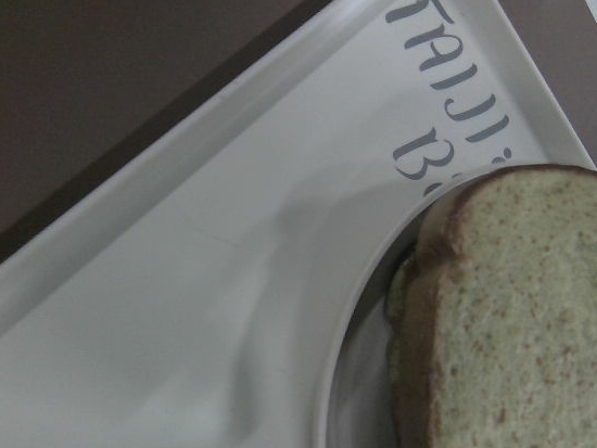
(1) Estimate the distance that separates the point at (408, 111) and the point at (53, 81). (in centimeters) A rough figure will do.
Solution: ~14 centimeters.
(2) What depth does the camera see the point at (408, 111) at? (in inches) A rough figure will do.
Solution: ~8 inches.
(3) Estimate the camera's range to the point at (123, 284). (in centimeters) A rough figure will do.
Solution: ~16 centimeters.
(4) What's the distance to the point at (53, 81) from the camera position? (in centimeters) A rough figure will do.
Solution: ~16 centimeters.
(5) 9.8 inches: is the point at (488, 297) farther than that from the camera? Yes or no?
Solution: No.
